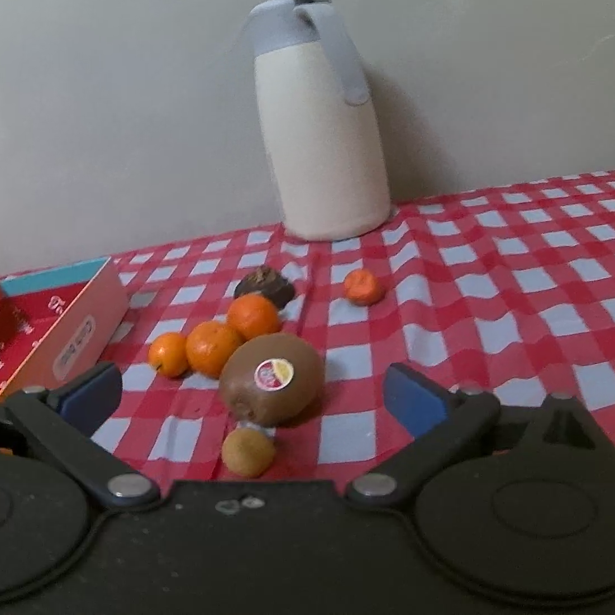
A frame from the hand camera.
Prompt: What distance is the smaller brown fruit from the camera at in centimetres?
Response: Roughly 18.2 cm

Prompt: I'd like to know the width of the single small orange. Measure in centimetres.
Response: Roughly 3.1 cm

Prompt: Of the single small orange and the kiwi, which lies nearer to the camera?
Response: The kiwi

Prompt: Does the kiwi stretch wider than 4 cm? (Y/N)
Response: Y

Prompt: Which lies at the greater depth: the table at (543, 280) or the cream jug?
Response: The cream jug

